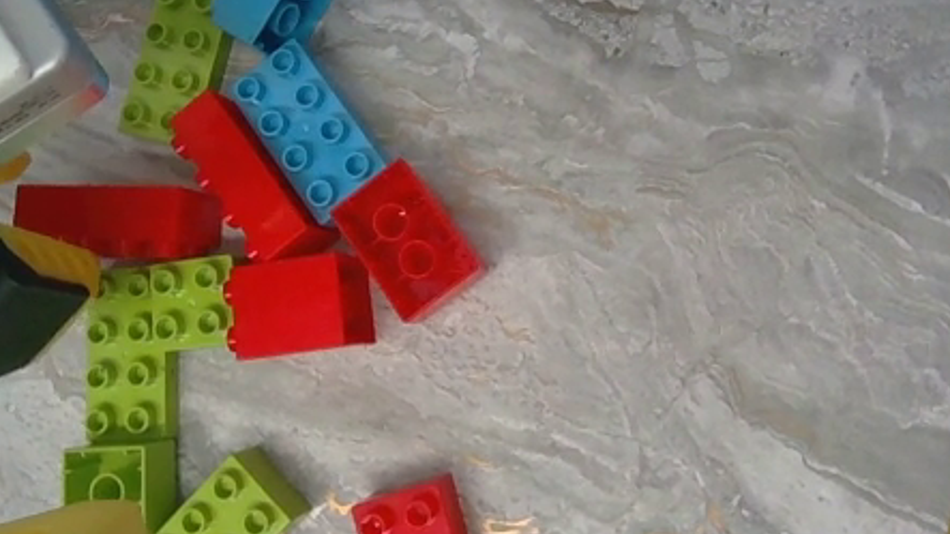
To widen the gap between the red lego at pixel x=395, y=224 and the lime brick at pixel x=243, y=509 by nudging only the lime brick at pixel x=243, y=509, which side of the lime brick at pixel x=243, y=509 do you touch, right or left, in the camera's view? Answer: right
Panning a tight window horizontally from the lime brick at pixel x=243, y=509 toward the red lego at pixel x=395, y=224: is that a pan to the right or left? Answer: right
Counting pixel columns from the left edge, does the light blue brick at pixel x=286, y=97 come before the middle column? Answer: yes
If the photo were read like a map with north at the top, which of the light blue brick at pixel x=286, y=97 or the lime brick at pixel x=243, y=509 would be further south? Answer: the lime brick
